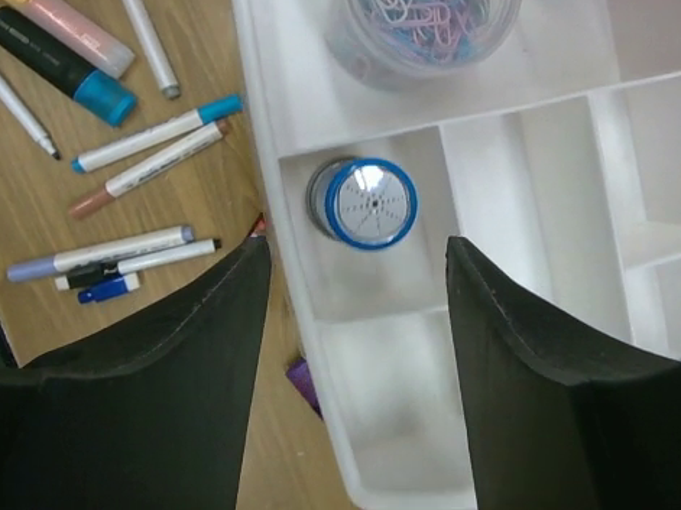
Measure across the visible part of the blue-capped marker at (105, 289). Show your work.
Physical size ≈ 4.2 cm
Edges: (78, 299), (138, 279)
Size in pixels = √((138 − 78)² + (299 − 279)²) = 63 px
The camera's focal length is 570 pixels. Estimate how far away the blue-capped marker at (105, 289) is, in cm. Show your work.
Depth = focal length × physical size ÷ size in pixels = 570 × 4.2 ÷ 63 = 38.0 cm
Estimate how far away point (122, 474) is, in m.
0.067
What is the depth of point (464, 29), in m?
0.194
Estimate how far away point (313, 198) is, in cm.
20.1
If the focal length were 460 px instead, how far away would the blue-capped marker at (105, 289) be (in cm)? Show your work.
Depth = focal length × physical size ÷ size in pixels = 460 × 4.2 ÷ 63 = 30.7 cm
